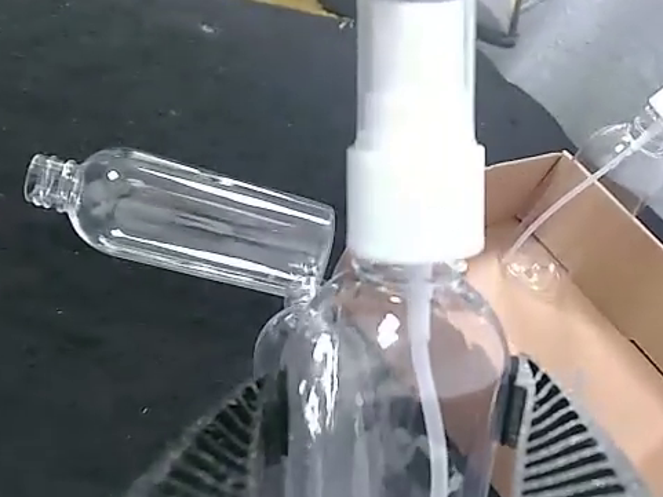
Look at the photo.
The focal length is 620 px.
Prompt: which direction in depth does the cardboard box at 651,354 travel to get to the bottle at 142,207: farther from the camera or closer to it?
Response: Closer

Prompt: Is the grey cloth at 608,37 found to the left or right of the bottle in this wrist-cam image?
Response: Right

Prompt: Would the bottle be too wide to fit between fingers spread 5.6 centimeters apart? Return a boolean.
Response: False

